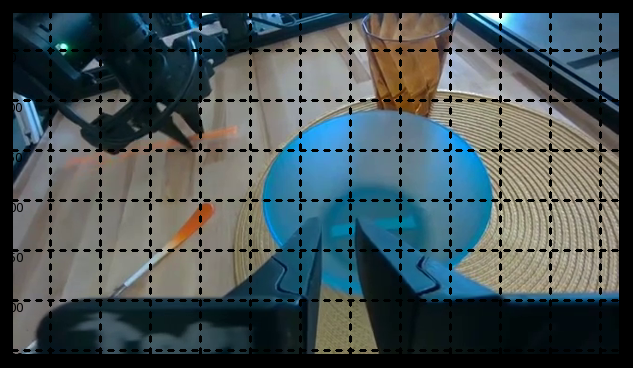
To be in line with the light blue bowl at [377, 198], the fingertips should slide 5.2 cm right.
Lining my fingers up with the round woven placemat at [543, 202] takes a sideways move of 19.5 cm right.
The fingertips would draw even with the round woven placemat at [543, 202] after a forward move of 15.5 cm.
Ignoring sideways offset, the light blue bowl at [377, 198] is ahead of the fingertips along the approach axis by 19.0 cm.
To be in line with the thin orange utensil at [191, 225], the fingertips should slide 14.5 cm left.
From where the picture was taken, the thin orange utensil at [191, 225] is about 33.1 cm away.
